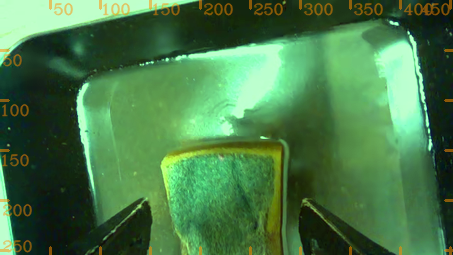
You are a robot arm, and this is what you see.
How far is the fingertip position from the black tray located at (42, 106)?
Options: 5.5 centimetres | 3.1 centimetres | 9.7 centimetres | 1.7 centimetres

9.7 centimetres

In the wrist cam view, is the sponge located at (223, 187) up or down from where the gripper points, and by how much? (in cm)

up by 1.4 centimetres

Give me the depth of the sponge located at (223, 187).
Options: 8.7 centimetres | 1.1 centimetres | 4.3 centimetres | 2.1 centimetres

8.7 centimetres

